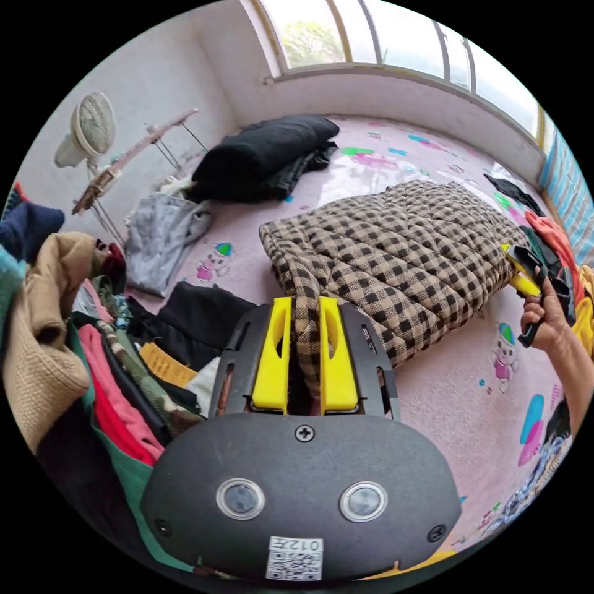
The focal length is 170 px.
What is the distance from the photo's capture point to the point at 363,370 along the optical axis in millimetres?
73

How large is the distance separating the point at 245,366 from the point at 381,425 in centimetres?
6.1

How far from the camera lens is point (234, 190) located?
379 mm

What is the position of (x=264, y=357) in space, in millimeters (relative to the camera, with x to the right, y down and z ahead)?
(-17, 26, 79)

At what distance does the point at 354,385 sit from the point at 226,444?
0.055 m

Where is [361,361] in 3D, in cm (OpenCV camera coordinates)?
(2.9, 2.8, 7.7)

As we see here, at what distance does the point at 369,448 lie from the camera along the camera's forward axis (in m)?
0.041

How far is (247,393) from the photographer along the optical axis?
63 millimetres

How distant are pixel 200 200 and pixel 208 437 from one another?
0.562 m

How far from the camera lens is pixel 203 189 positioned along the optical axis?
0.390m

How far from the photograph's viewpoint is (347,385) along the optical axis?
67mm

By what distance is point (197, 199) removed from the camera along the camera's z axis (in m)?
0.399

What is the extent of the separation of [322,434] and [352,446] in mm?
11

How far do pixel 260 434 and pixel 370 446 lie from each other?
36mm

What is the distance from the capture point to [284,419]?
0.166 ft

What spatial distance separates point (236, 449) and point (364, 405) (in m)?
0.049

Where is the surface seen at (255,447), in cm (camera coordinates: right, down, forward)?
(-1.4, 4.5, 4.2)

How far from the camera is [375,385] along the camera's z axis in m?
0.066
